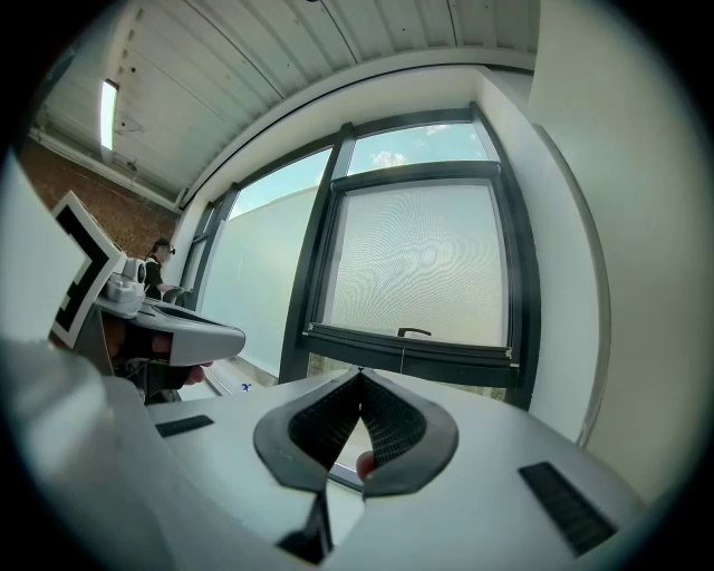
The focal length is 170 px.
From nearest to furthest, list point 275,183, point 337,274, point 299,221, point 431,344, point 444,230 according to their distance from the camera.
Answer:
point 431,344 < point 444,230 < point 337,274 < point 299,221 < point 275,183

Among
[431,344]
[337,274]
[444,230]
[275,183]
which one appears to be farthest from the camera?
[275,183]

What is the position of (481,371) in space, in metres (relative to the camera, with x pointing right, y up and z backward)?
(0.395, -0.277, -0.442)

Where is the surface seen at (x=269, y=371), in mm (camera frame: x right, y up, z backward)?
(-529, -504, -861)

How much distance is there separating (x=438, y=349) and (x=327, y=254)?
2.070 ft

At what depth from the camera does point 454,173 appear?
604 millimetres

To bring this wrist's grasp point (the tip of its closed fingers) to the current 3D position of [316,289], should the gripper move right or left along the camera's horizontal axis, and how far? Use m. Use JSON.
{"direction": "left", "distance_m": 0.189}

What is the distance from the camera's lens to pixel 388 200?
0.805 meters

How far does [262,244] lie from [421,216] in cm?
108.3

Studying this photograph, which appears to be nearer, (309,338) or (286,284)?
(309,338)

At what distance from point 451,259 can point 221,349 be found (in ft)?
2.376

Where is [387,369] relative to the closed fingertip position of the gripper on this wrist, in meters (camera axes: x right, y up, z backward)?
(0.107, -0.244, -0.454)

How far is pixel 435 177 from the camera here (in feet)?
2.142

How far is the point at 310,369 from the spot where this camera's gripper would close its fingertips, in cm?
79.3

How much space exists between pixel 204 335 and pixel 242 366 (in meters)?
1.368

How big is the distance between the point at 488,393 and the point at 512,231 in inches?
24.12

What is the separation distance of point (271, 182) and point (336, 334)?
1621 mm

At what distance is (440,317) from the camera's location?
1.946 ft

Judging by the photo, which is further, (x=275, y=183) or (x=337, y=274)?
(x=275, y=183)

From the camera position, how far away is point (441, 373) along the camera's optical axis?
49.2cm

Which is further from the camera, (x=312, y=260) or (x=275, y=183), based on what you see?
(x=275, y=183)

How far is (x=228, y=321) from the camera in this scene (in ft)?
3.741

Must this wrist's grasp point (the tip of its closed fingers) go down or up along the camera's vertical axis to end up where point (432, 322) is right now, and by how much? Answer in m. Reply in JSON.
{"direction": "down", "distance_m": 0.084}

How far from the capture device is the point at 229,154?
52.25 inches

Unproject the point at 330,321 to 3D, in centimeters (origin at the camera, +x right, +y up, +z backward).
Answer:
(-13.3, -16.4, -76.4)

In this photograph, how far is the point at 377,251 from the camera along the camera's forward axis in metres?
0.760

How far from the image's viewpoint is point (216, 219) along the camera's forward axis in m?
1.627
